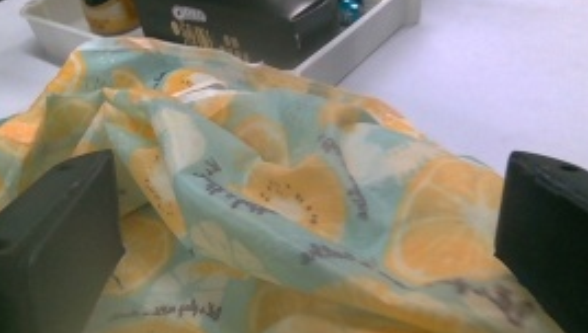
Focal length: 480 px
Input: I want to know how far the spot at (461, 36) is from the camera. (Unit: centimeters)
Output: roughly 36.5 centimetres
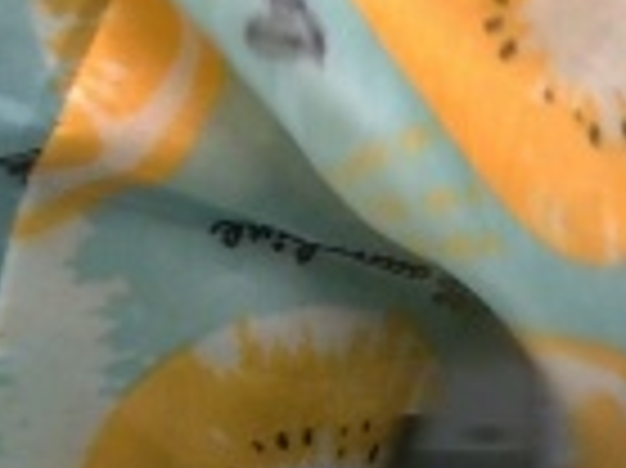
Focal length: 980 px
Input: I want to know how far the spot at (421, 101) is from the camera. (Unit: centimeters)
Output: roughly 7.7 centimetres
